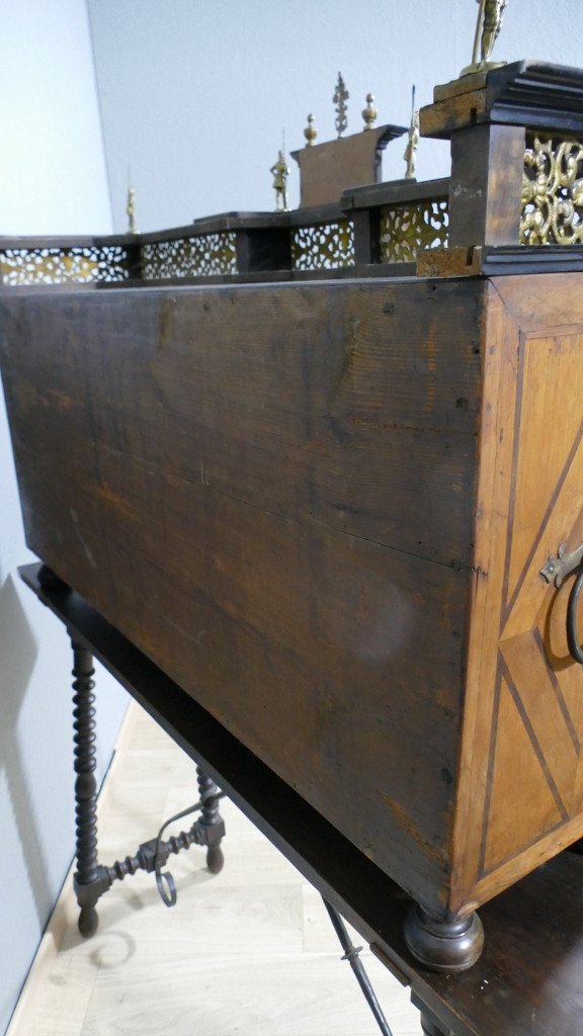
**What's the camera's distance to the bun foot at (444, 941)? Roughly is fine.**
roughly 100 cm

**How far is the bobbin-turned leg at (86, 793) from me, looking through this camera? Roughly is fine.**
roughly 196 cm

